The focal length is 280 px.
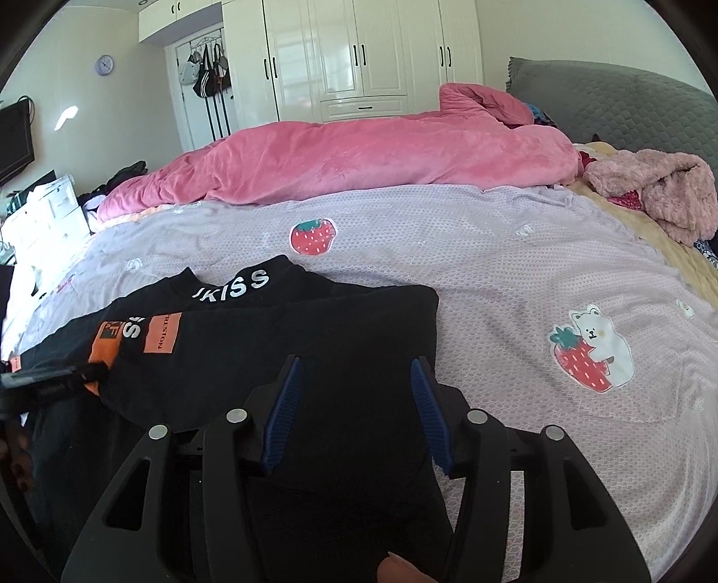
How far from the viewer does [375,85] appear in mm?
1955

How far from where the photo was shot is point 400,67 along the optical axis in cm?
182.8

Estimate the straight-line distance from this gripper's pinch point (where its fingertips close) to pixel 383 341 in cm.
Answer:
5.6

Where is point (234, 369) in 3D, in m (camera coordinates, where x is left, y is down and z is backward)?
(0.088, 0.054, -0.181)

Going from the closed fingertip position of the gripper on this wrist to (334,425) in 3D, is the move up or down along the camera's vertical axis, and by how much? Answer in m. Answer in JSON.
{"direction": "down", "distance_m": 0.037}

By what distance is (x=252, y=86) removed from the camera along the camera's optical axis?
1834 mm

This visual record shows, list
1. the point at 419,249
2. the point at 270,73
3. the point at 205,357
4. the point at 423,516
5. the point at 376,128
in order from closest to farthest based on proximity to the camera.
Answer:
the point at 423,516 → the point at 205,357 → the point at 419,249 → the point at 376,128 → the point at 270,73

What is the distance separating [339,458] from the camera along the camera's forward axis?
0.127 metres

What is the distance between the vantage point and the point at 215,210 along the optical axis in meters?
0.455

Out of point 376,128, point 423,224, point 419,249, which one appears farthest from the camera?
point 376,128

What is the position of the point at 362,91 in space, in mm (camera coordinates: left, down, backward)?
(-55, -1834, -1990)

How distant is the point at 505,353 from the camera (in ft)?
0.586

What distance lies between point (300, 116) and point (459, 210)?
2410 mm

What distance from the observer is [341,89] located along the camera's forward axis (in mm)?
1962

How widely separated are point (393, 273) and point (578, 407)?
0.197m

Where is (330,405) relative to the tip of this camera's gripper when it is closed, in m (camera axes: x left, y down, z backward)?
(0.017, 0.029, -0.024)

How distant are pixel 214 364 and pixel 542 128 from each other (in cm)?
83.7

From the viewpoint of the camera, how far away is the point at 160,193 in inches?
23.22

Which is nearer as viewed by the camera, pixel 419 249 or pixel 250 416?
pixel 250 416

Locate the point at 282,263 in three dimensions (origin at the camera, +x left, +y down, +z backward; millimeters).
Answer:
(74, -31, -268)

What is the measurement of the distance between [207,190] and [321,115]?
2126mm

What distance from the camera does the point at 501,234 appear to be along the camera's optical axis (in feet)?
1.004

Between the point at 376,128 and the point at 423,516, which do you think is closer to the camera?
the point at 423,516

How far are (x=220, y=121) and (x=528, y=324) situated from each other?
3.513 meters

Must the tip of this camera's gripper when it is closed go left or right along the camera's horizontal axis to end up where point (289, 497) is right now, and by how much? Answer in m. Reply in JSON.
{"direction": "left", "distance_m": 0.036}

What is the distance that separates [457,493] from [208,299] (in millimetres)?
268

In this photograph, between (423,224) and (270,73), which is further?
(270,73)
